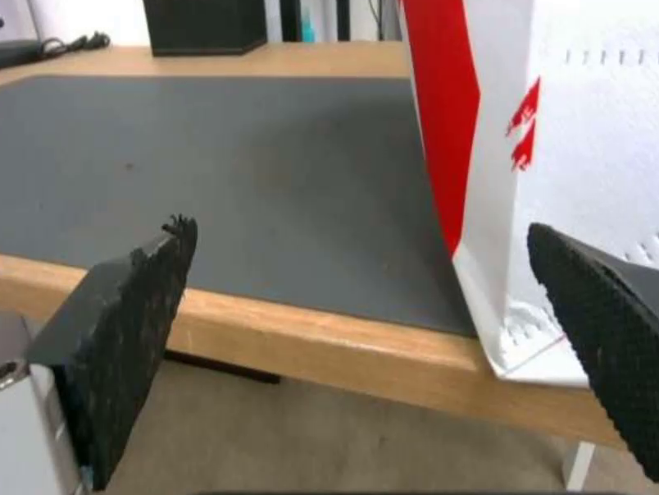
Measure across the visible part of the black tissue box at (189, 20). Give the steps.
True size ≈ 22.9 cm
Edges: (148, 24), (264, 14)
Size in the image = √((264 - 148)² + (24 - 14)²) = 116 px
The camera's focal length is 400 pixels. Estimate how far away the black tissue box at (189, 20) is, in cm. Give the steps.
Distance = focal length · true size / size in the image = 400 · 22.9 / 116 = 79.0 cm
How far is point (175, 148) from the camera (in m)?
0.42
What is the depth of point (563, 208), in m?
0.20
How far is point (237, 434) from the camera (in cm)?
113.5
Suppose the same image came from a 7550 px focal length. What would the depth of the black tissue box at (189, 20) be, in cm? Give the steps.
Distance = focal length · true size / size in the image = 7550 · 22.9 / 116 = 1490.5 cm
